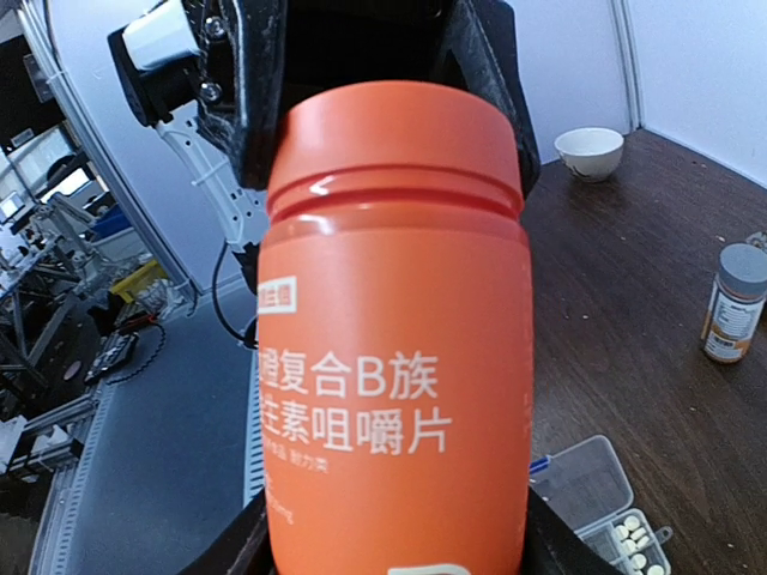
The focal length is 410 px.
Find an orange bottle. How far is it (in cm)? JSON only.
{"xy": [396, 290], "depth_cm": 5.8}
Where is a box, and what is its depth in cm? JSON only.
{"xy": [584, 484], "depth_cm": 28.1}
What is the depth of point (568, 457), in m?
0.306
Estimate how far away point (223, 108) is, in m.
0.110
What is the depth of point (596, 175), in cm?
58.1
